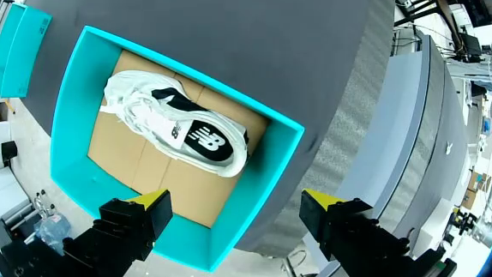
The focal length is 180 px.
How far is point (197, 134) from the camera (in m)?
0.30
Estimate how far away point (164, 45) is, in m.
0.33
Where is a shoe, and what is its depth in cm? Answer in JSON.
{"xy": [149, 101], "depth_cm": 24.4}
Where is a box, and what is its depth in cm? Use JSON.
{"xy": [188, 243], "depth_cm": 29.5}
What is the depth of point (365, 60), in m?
0.36
